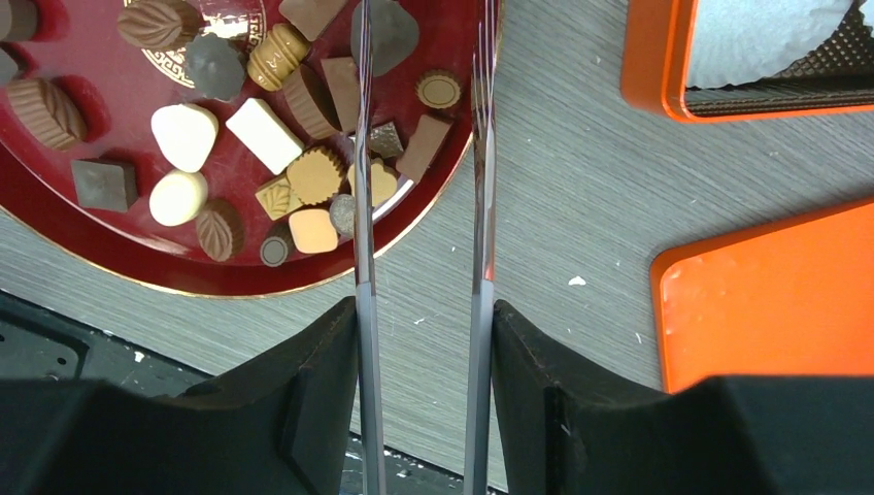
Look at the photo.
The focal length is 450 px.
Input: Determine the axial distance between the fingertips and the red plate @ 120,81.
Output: I'd say 14.1cm.
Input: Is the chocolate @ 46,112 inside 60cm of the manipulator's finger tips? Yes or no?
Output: yes
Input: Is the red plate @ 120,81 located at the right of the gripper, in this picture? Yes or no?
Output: no
